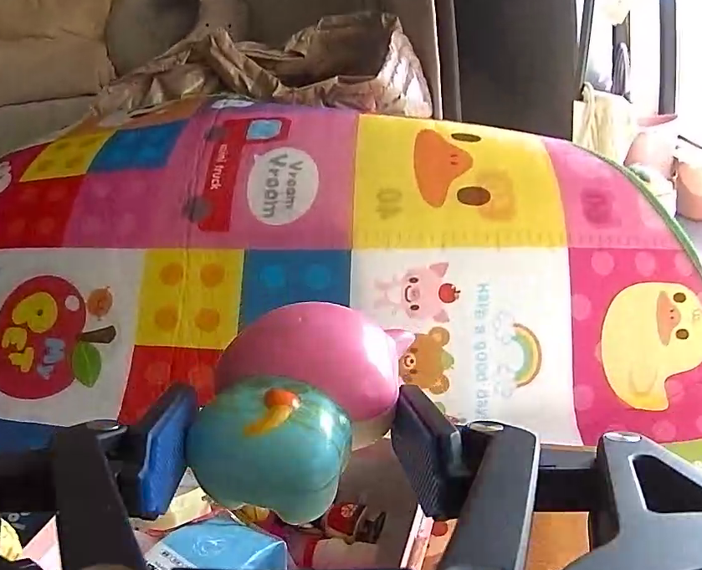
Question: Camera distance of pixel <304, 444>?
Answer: 12.0 centimeters.

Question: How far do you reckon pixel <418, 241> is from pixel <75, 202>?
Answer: 37.1 centimeters.

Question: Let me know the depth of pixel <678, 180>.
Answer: 263.6 centimeters.

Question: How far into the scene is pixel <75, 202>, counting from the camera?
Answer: 63.2 centimeters.

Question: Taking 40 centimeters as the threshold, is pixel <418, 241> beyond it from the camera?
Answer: Yep.

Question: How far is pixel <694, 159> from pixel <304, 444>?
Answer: 308.2 centimeters.

